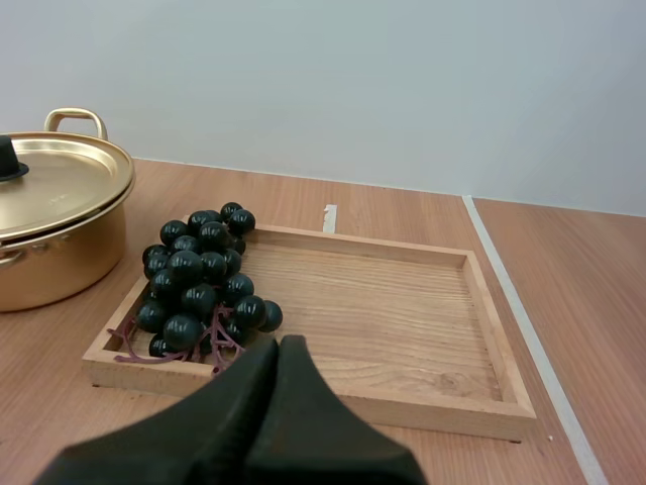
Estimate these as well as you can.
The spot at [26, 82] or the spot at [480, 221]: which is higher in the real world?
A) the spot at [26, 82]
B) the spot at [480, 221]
A)

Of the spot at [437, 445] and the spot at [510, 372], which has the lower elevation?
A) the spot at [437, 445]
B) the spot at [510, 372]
A)

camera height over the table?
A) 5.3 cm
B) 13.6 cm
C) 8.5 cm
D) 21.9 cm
D)

